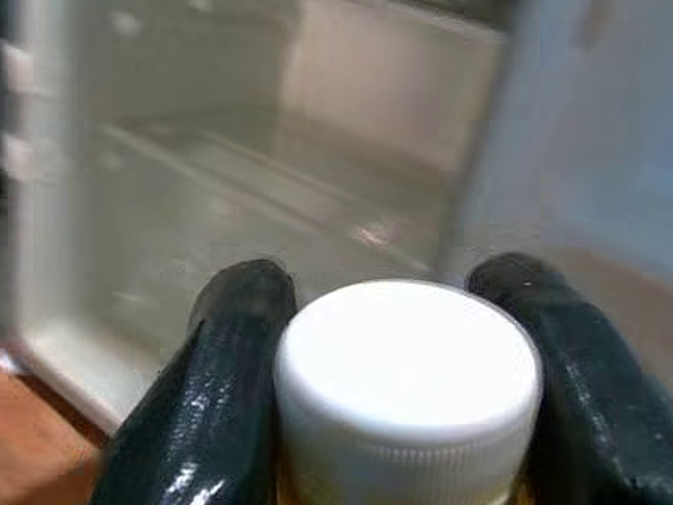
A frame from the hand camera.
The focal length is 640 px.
Prompt: Calculate the distance from the point at x=106, y=287 to the point at x=393, y=375. (Unit: inches)
Response: Roughly 26.7 inches in a straight line.

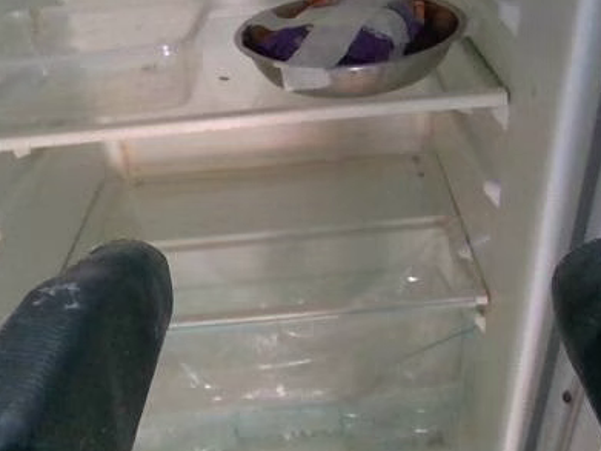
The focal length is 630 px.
Prompt: Calculate the distance from the point at x=106, y=82 to the point at x=535, y=305. (Unit: inches)
Response: Roughly 12.7 inches in a straight line.

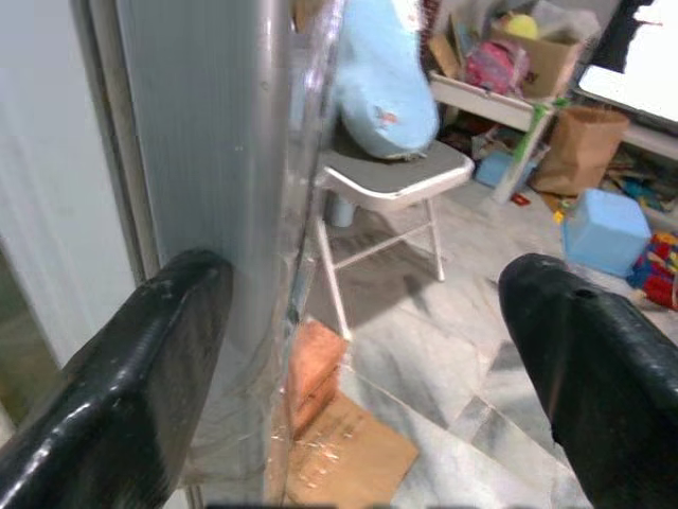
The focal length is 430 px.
Prompt: Calculate the distance from the point at x=382, y=443 to the point at x=656, y=388. (Unit: inches)
Response: Roughly 38.0 inches in a straight line.

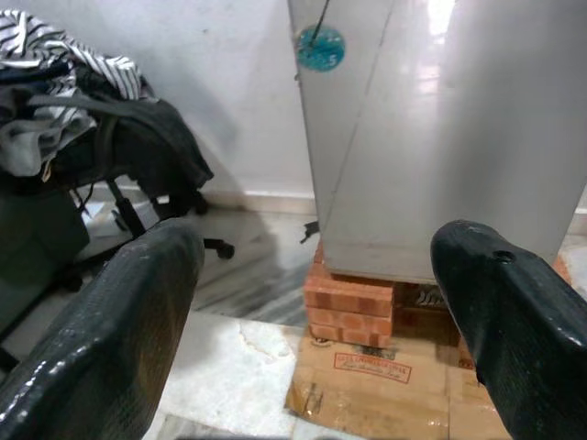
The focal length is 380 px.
Prompt: Calculate the distance from the point at x=238, y=15 to the point at x=417, y=414. (Unit: inches)
Response: Roughly 44.1 inches in a straight line.

